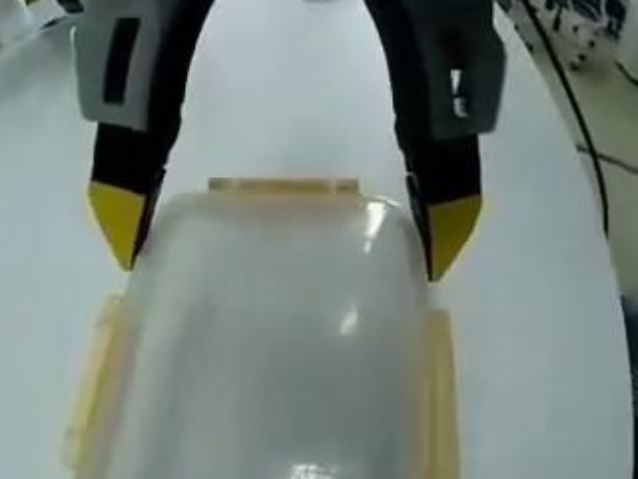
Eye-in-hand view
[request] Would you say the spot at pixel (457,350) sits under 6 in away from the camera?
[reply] Nope
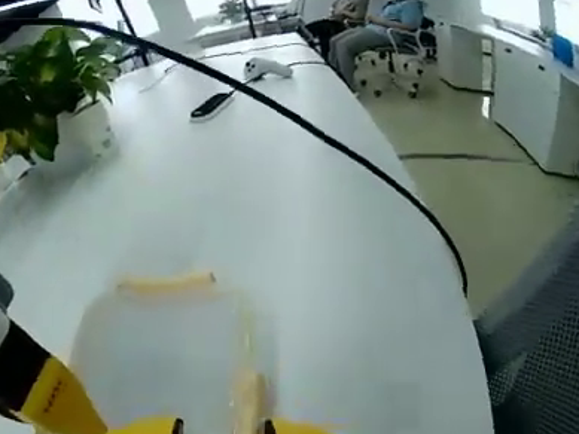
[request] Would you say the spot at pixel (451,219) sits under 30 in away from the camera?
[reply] Nope
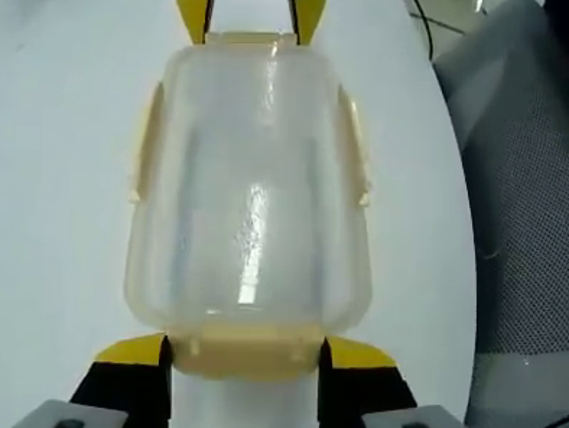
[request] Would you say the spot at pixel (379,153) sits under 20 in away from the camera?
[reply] Yep
